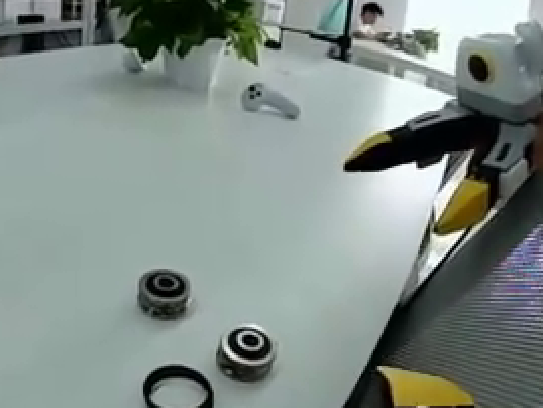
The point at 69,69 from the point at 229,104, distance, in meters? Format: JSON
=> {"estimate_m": 0.445}
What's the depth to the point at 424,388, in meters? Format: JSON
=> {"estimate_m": 0.100}
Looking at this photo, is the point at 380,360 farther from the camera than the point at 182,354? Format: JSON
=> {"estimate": true}
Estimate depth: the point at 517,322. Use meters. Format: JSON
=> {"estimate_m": 0.252}
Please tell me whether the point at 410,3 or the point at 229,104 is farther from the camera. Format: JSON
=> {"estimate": "point at 410,3"}
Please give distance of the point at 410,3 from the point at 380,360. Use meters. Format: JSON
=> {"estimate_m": 5.311}
